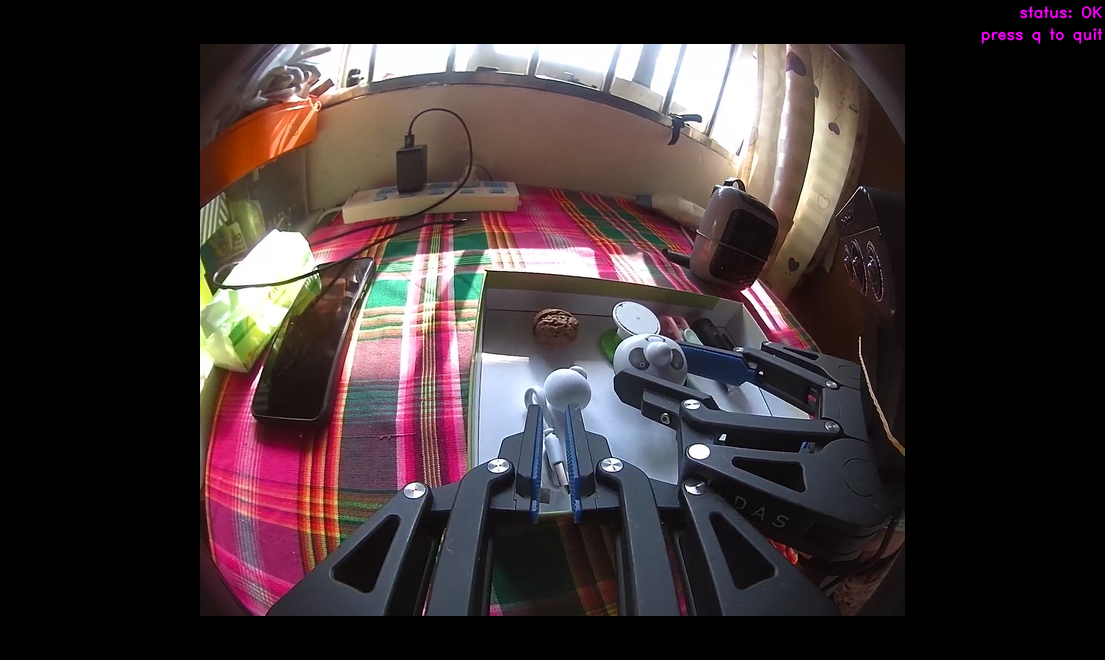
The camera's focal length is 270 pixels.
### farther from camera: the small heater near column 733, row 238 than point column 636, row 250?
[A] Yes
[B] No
[B] No

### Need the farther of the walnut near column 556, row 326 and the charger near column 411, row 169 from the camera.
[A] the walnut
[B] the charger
[B] the charger

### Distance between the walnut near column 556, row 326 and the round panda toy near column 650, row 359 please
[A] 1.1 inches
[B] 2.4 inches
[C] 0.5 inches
[B] 2.4 inches

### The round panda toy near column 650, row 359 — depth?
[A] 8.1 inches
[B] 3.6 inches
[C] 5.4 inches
[C] 5.4 inches

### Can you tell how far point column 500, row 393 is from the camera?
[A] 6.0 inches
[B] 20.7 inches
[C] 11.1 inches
[A] 6.0 inches

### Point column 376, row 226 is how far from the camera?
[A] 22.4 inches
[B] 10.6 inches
[B] 10.6 inches

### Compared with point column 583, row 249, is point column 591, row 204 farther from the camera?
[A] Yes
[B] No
[A] Yes

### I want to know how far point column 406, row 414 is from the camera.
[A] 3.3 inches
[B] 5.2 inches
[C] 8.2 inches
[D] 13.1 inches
[B] 5.2 inches

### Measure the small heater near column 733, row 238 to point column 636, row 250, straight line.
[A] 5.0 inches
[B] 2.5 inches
[A] 5.0 inches

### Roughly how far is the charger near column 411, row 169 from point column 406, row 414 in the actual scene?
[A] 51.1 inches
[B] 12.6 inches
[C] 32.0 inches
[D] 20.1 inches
[B] 12.6 inches

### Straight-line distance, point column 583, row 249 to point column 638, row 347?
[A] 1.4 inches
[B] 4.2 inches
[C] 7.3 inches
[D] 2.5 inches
[C] 7.3 inches

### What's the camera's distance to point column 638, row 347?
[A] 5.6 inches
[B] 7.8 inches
[A] 5.6 inches

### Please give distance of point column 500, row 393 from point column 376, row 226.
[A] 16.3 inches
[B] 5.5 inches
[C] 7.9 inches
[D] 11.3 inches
[D] 11.3 inches

